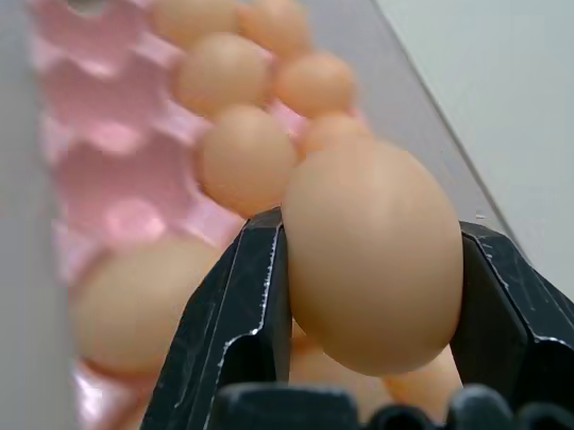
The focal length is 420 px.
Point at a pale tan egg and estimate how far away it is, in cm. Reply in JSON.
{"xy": [372, 225], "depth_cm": 7.6}
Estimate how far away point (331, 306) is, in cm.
7.7
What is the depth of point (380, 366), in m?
0.08
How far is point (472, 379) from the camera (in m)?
0.07
